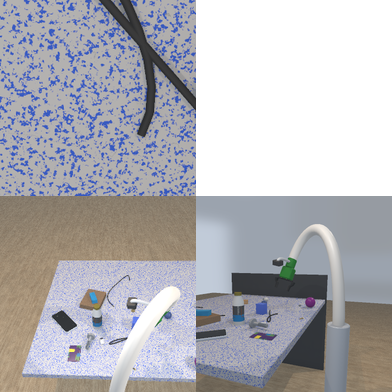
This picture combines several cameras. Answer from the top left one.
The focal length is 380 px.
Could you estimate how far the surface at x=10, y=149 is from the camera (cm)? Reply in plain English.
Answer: The surface at x=10, y=149 is at a depth of 25.7 centimeters.
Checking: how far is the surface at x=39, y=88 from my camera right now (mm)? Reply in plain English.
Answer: From where the picture was taken, the surface at x=39, y=88 is about 254 millimeters away.
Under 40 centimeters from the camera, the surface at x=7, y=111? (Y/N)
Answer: Y
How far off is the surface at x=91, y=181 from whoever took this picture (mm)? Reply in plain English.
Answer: The surface at x=91, y=181 lies at roughly 262 millimeters from the camera.
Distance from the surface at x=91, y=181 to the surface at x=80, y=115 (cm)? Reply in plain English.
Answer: The estimated distance from the surface at x=91, y=181 to the surface at x=80, y=115 is 4.6 centimeters.
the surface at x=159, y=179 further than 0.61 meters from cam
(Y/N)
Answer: N
